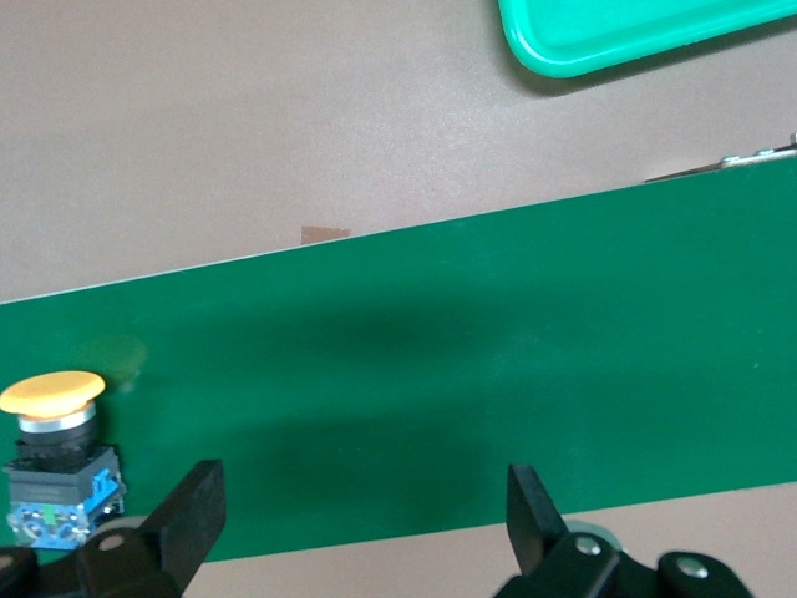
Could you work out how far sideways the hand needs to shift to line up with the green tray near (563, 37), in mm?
right by 101 mm
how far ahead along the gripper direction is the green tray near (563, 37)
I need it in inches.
4.8 in
